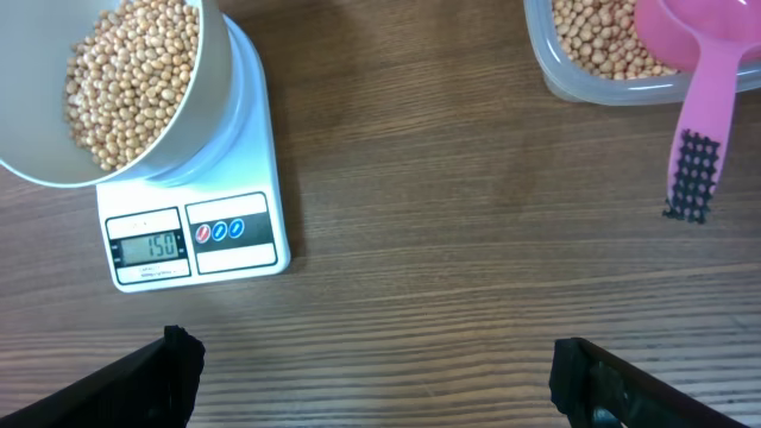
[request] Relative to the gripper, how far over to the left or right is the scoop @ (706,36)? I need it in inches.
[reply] Right: 6.3 in.
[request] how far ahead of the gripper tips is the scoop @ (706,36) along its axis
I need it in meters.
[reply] 0.135 m.
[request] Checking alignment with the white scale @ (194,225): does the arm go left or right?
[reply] Left.
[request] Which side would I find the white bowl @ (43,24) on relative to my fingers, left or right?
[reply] Left.
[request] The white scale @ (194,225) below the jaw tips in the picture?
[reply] No.
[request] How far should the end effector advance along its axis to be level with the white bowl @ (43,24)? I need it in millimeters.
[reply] 219 mm.
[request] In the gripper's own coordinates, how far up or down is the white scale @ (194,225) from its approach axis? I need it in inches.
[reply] Down: 2.3 in.
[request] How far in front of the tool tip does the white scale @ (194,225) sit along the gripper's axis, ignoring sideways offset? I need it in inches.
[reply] 7.5 in.
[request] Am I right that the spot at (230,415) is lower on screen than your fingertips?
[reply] Yes.
